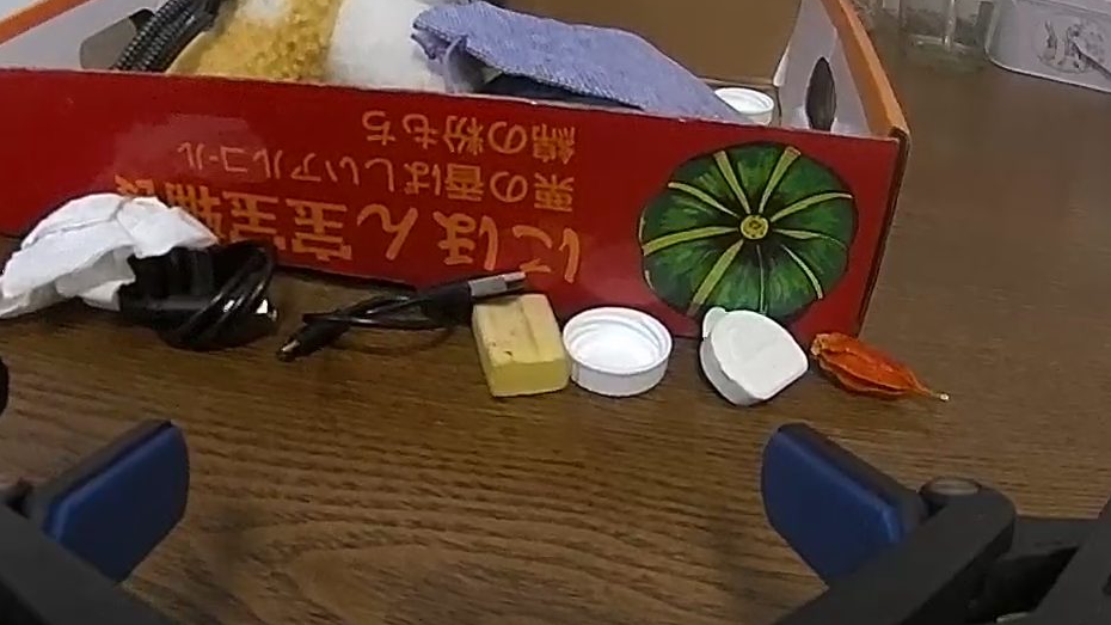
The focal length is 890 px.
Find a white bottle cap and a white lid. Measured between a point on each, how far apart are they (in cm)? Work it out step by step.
White bottle cap: at (617, 353), depth ~ 24.0 cm
White lid: at (752, 356), depth ~ 23.2 cm
Difference in the image plane ~ 3.6 cm
Depth difference = 24.0 - 23.2 = 0.8 cm
Straight-line distance = sqrt(difference in the image plane**2 + depth difference**2) = sqrt(3.6**2 + 0.8**2) = 3.7 cm
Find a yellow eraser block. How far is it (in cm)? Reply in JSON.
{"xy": [519, 344], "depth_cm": 23.6}
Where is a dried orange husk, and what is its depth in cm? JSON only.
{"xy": [871, 365], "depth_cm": 22.8}
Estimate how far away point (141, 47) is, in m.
0.30
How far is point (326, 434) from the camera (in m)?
0.22
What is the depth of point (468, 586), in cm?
18.0
